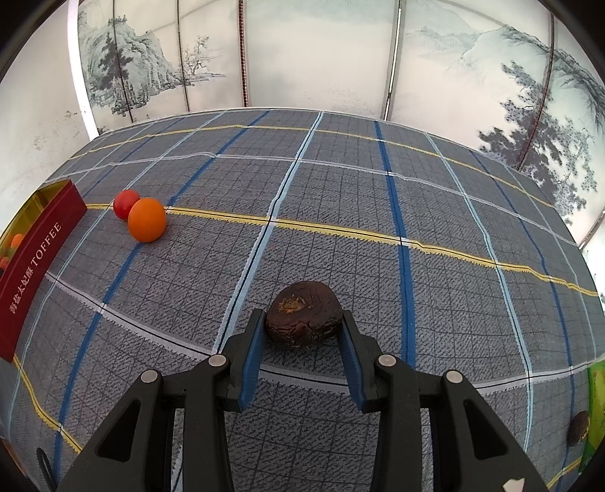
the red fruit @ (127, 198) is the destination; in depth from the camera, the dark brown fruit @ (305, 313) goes farther
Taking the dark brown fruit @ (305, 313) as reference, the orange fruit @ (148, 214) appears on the left side in the photo.
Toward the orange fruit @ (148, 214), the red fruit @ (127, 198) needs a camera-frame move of 1.8 inches right, 0.9 inches down and 0.8 inches back.
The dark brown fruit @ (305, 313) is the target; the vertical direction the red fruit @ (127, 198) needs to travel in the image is down.
